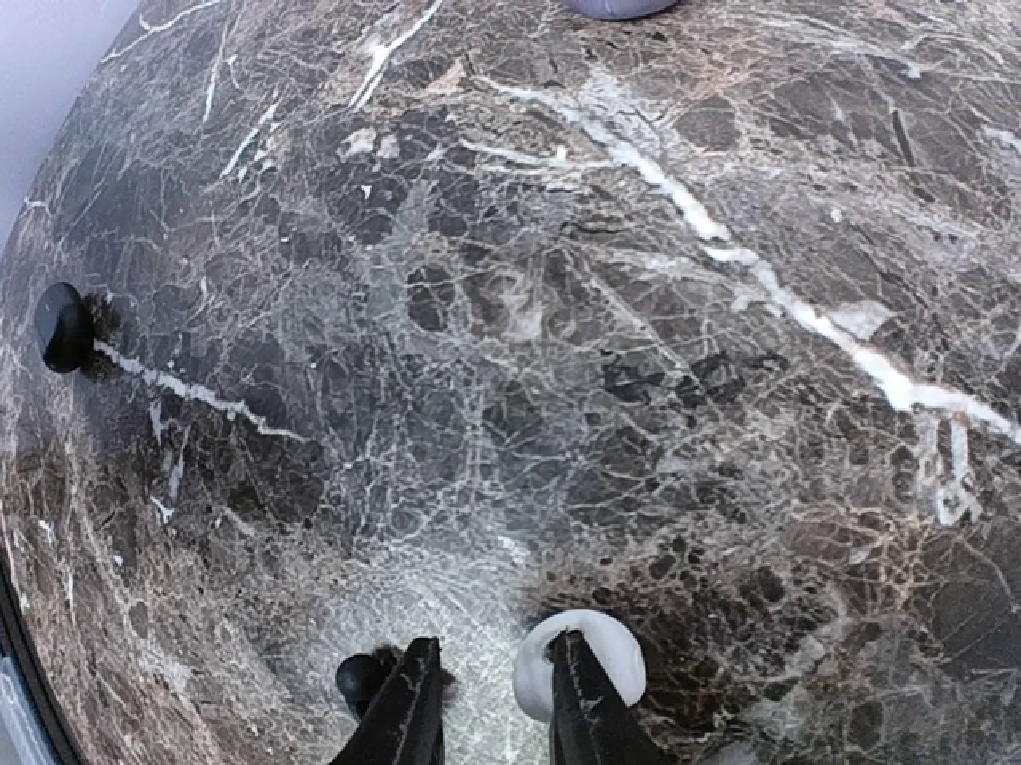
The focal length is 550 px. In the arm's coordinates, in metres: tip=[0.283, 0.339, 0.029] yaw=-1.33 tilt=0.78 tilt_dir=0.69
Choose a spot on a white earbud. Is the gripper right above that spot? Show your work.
White earbud: at (616, 647)
Going straight down, the gripper lands at: (521, 646)
Error right in the image ≈ 0.020 m
Error up in the image ≈ 0.000 m
Image right, in the arm's axes = (cos(yaw), sin(yaw)) = (cos(-1.33), sin(-1.33)) = (0.238, -0.971)
Image up, in the arm's axes = (-sin(yaw), cos(yaw)) = (0.971, 0.238)
Move = error right × image right + error up × image up = 0.020 × (0.238, -0.971) + 0.000 × (0.971, 0.238) = (0.005, -0.019) m
Target = tip + move = (0.283, 0.339) + (0.005, -0.019) = (0.288, 0.320) m
Distance to move = √(0.005² + (-0.019)²) = 0.01965 m
Lined up (within 0.02 m)? 0.01965 < 0.02, so yes
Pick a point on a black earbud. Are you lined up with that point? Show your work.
Black earbud: at (361, 678)
Going straight down, the gripper lands at: (521, 646)
Error right in the image ≈ -0.040 m
Error up in the image ≈ -0.013 m
Image right, in the arm's axes = (cos(yaw), sin(yaw)) = (cos(-1.33), sin(-1.33)) = (0.238, -0.971)
Image up, in the arm's axes = (-sin(yaw), cos(yaw)) = (0.971, 0.238)
Move = error right × image right + error up × image up = -0.040 × (0.238, -0.971) + (-0.013) × (0.971, 0.238) = (-0.022, 0.036) m
Target = tip + move = (0.283, 0.339) + (-0.022, 0.036) = (0.261, 0.375) m
Distance to move = √((-0.022)² + 0.036²) = 0.042 m
Lined up (within 0.02 m)? 0.042 ≥ 0.02, so no
